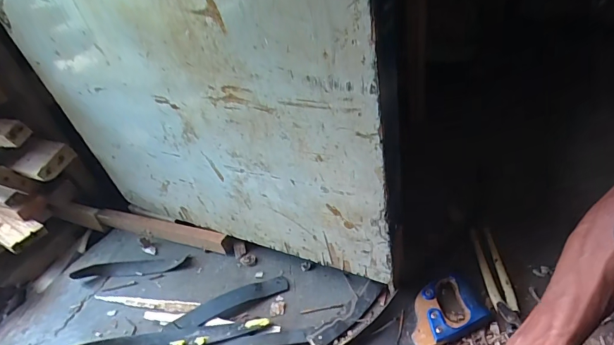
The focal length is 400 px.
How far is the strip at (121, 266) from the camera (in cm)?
77.0
